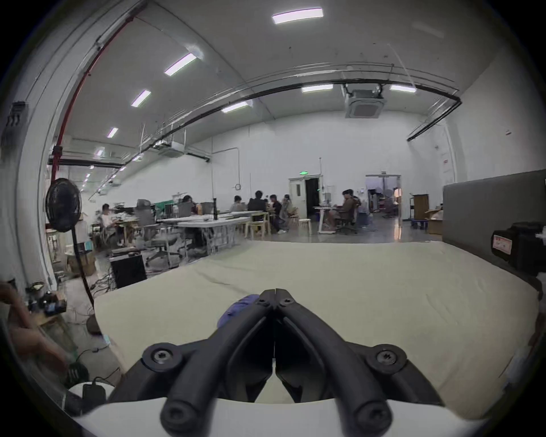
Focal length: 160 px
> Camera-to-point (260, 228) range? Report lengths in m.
The camera is 4.70 m from point (260, 228).
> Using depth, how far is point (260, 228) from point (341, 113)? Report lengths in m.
Best guess: 6.45 m.
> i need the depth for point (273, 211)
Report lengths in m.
I'd estimate 4.88 m.
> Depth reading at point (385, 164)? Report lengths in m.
Somewhere near 5.74 m.
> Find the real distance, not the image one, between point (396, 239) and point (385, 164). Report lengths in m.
Approximately 4.36 m.
